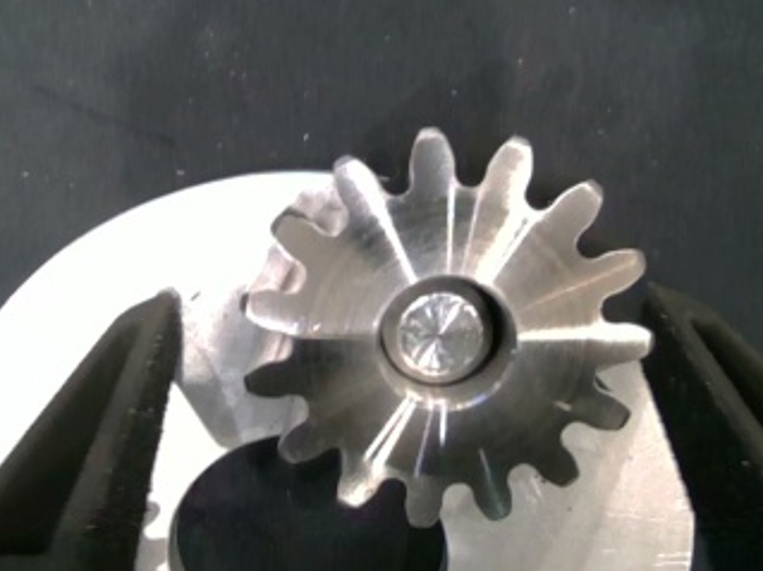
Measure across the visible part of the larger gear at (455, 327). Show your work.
Actual size ≈ 5.1 cm
Opposite edges: (264, 327), (642, 327)
Size in the image = 642 - 264 = 378 px
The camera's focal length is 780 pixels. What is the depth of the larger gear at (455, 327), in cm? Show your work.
Depth = focal length · actual size / size in the image = 780 · 5.1 / 378 = 10.5 cm
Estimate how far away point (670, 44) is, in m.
0.122
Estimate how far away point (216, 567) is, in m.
0.150
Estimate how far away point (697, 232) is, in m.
0.130
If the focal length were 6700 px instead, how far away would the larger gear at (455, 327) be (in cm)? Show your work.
Depth = focal length · actual size / size in the image = 6700 · 5.1 / 378 = 90.4 cm
